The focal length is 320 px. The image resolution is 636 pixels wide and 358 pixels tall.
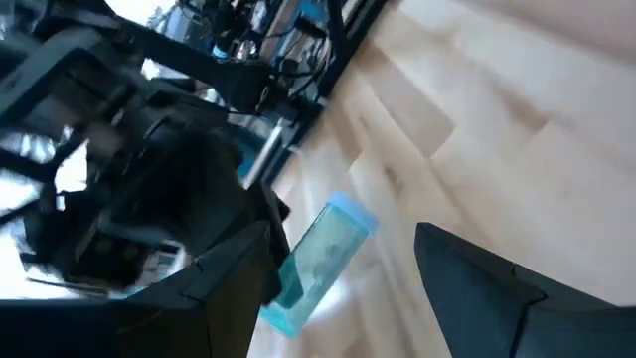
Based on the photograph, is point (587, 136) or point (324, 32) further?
point (324, 32)

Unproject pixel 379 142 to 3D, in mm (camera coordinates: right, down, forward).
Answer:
(70, -46, 385)

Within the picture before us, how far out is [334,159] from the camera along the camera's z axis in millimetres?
472

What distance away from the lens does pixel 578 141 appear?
0.192 meters

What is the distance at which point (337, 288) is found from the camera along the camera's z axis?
14.02 inches

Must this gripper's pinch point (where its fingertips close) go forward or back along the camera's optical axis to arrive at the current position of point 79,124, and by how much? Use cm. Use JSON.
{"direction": "forward", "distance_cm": 4.6}

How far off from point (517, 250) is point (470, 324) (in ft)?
0.507

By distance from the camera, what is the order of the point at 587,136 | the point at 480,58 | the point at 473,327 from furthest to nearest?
the point at 480,58 → the point at 587,136 → the point at 473,327

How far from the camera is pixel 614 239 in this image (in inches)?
6.40

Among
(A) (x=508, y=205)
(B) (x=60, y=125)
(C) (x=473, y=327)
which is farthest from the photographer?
(A) (x=508, y=205)

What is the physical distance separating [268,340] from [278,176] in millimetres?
319

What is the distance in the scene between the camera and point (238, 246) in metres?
0.083

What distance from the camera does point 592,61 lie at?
0.660 feet

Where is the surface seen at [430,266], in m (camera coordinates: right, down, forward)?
(0.033, 0.025, 0.095)

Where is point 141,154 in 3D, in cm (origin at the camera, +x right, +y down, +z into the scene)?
(-9.3, -1.4, 16.7)

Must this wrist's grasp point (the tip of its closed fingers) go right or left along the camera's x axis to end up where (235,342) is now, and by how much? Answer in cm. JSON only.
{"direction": "left", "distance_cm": 2.9}

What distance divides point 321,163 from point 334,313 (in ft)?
0.769

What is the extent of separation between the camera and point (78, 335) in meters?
0.034

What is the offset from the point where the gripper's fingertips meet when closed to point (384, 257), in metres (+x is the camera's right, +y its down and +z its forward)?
(0.051, 0.053, 0.198)

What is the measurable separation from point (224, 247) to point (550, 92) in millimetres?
240

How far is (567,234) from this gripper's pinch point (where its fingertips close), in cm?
15.0

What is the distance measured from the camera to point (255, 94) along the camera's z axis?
553mm

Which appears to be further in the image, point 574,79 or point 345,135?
point 345,135

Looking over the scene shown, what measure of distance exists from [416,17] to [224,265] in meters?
0.430

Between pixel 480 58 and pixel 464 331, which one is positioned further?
pixel 480 58

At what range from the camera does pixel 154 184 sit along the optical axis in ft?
0.558
